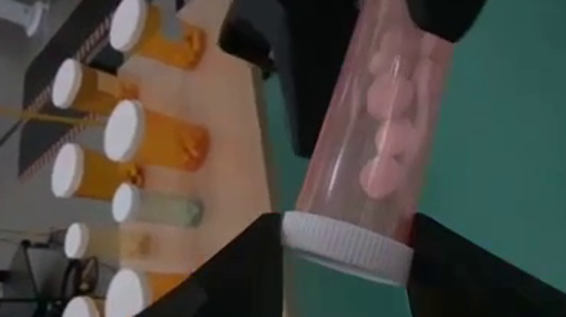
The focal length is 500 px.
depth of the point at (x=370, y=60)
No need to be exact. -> Its depth is about 10 cm.
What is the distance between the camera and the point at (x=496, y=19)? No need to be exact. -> Around 39 cm.
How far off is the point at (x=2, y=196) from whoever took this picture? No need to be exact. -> 373 cm or so.
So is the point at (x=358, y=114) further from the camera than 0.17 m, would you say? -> Nope
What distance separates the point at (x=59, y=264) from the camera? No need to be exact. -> Roughly 284 cm.
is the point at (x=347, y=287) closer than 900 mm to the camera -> Yep
